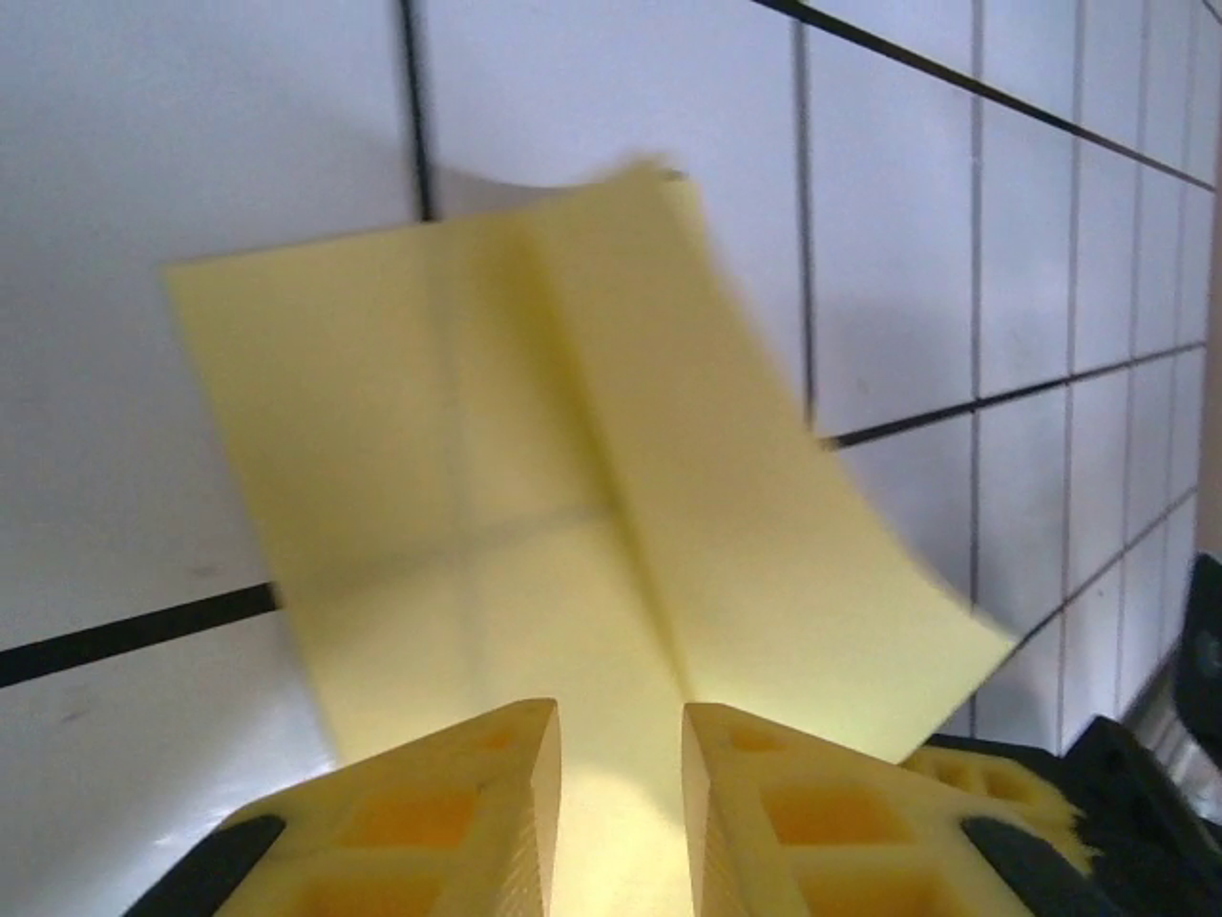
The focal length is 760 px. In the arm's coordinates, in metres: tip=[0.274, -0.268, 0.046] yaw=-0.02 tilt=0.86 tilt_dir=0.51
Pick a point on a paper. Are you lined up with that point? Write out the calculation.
Paper: pixel (573, 499)
Going straight down, the gripper lands at: (458, 669)
Offset right in the picture ≈ 0.025 m
Offset up in the picture ≈ 0.024 m
Picture right, in the arm's axes = (cos(yaw), sin(yaw)) = (cos(-0.02), sin(-0.02)) = (1.000, -0.020)
Picture up, in the arm's axes = (-sin(yaw), cos(yaw)) = (0.020, 1.000)
Move = offset right * picture right + offset up * picture up = 0.025 * (1.000, -0.020) + 0.024 * (0.020, 1.000) = (0.025, 0.024) m
Goal = tip + move = (0.274, -0.268) + (0.025, 0.024) = (0.299, -0.244) m
Length of the move = sqrt(0.025^2 + 0.024^2) = 0.035 m
Lined up (within 0.02 m)? 0.035 >= 0.02, so no
